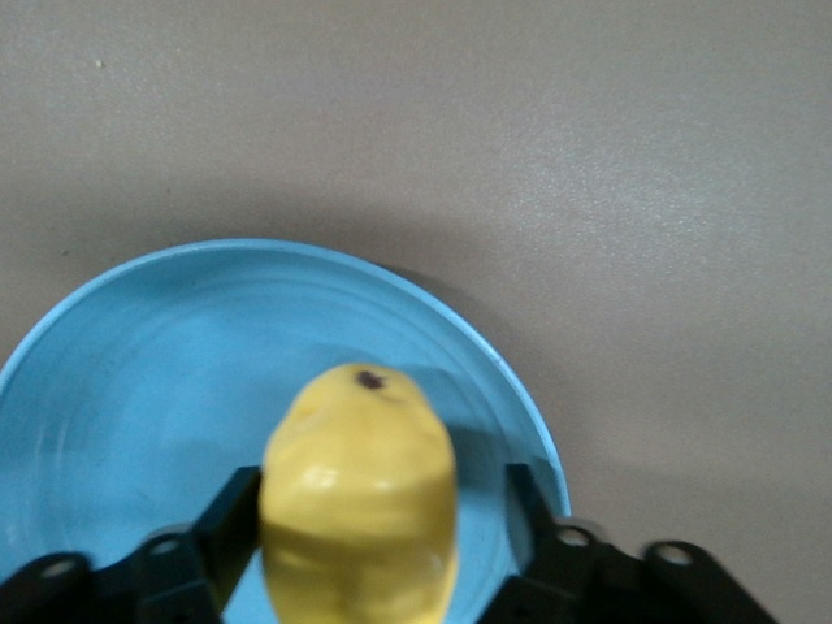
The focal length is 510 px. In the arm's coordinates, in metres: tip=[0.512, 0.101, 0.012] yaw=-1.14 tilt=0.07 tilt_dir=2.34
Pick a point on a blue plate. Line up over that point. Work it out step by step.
Blue plate: at (151, 386)
Spot straight below the gripper: (386, 497)
Offset right in the picture ≈ -0.083 m
Offset up in the picture ≈ 0.034 m
Picture right, in the arm's axes = (cos(yaw), sin(yaw)) = (cos(-1.14), sin(-1.14)) = (0.418, -0.909)
Picture up, in the arm's axes = (-sin(yaw), cos(yaw)) = (0.909, 0.418)
Move = offset right × picture right + offset up × picture up = -0.083 × (0.418, -0.909) + 0.034 × (0.909, 0.418) = (-0.004, 0.090) m
Goal = tip + move = (0.512, 0.101) + (-0.004, 0.090) = (0.508, 0.191) m
Length of the move = √((-0.004)² + 0.090²) = 0.090 m
Lined up before the move (within 0.02 m)? 0.090 ≥ 0.02, so no
